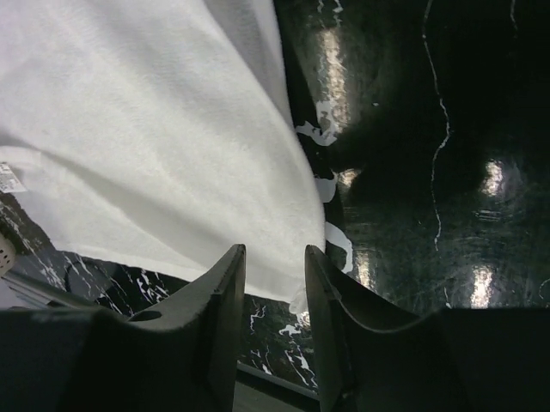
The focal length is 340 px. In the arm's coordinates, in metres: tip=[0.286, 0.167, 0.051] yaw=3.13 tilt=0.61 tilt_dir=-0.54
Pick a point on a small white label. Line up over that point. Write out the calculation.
Small white label: pixel (15, 186)
Where the gripper would land: (307, 218)
Gap right in the picture ~ -0.316 m
Gap up in the picture ~ -0.063 m (measured parallel to the ground, though from here the point appears above the landing spot)
Picture right, in the arm's axes = (cos(yaw), sin(yaw)) = (cos(3.13), sin(3.13)) = (-1.000, 0.012)
Picture up, in the arm's axes = (-sin(yaw), cos(yaw)) = (-0.012, -1.000)
Move = gap right * picture right + gap up * picture up = -0.316 * (-1.000, 0.012) + (-0.063) * (-0.012, -1.000) = (0.317, 0.059) m
Goal = tip + move = (0.286, 0.167) + (0.317, 0.059) = (0.603, 0.226) m
Length of the move = sqrt(0.317**2 + 0.059**2) = 0.322 m
Lined up to begin with (within 0.02 m)? 0.322 >= 0.02, so no
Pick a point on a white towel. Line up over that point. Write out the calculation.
White towel: pixel (149, 143)
Where the gripper would land: (307, 218)
Gap right in the picture ~ -0.101 m
Gap up in the picture ~ 0.023 m
Picture right, in the arm's axes = (cos(yaw), sin(yaw)) = (cos(3.13), sin(3.13)) = (-1.000, 0.012)
Picture up, in the arm's axes = (-sin(yaw), cos(yaw)) = (-0.012, -1.000)
Move = gap right * picture right + gap up * picture up = -0.101 * (-1.000, 0.012) + 0.023 * (-0.012, -1.000) = (0.101, -0.024) m
Goal = tip + move = (0.286, 0.167) + (0.101, -0.024) = (0.387, 0.143) m
Length of the move = sqrt(0.101**2 + (-0.024)**2) = 0.104 m
Lined up to begin with (within 0.02 m)? 0.104 >= 0.02, so no
